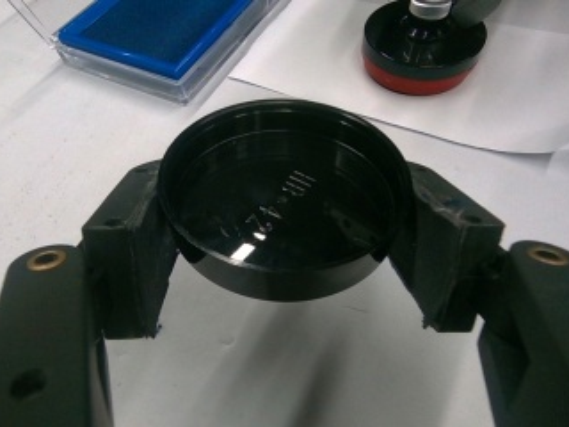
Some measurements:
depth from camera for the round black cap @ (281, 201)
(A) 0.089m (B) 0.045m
A
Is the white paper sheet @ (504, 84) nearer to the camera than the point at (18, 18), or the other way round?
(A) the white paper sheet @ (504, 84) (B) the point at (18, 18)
A
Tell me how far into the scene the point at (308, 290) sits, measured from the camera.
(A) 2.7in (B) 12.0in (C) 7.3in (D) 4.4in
A
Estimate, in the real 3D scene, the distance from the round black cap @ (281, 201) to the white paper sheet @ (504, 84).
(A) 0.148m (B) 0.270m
A
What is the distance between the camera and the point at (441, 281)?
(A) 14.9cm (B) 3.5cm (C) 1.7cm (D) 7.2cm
D
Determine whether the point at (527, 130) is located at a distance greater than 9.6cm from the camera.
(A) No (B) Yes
B
